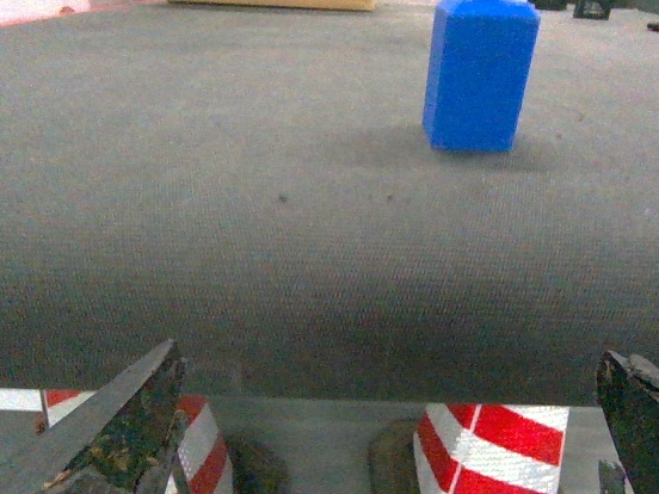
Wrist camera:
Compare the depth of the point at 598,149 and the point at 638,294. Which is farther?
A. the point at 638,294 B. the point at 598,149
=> B
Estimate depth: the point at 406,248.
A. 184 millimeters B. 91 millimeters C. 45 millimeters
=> A
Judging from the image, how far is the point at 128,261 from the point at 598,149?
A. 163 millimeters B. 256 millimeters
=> B
